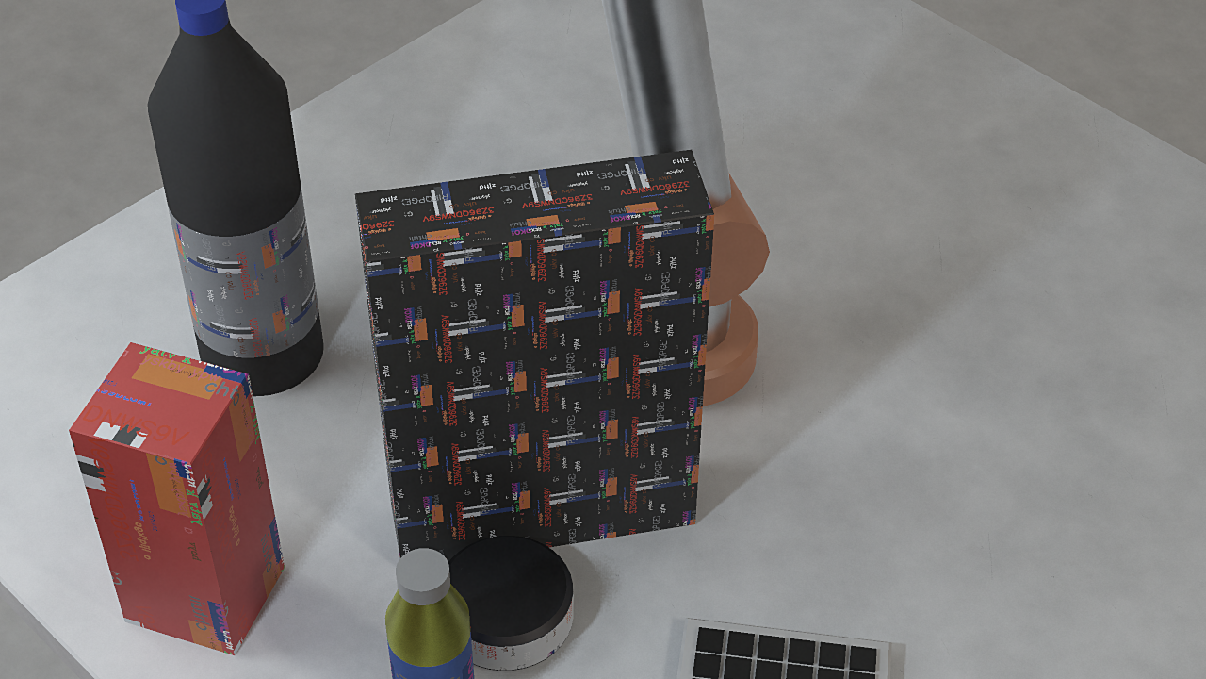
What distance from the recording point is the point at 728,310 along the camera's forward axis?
1.38 metres

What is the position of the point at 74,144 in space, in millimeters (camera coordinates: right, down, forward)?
(-739, -272, 2780)

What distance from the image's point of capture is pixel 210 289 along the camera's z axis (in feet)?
4.34

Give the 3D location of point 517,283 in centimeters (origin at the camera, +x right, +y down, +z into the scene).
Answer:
(-4.8, -3.2, 112.2)

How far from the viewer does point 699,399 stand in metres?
1.23

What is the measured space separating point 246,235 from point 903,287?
1.612 ft

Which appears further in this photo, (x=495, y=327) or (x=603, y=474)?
(x=603, y=474)

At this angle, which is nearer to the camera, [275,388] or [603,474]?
[603,474]

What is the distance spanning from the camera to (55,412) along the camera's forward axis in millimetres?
1385

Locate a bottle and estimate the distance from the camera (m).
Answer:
(428, 621), 1.117 m

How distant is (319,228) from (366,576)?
1.091 feet

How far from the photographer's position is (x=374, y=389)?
140.1 cm

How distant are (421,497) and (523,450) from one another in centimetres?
7.2

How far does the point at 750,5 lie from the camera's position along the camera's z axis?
5.596ft

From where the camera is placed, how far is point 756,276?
1322 millimetres

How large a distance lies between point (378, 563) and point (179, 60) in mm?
345

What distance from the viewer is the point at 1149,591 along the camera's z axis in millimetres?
1284

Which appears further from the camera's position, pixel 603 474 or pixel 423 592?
pixel 603 474
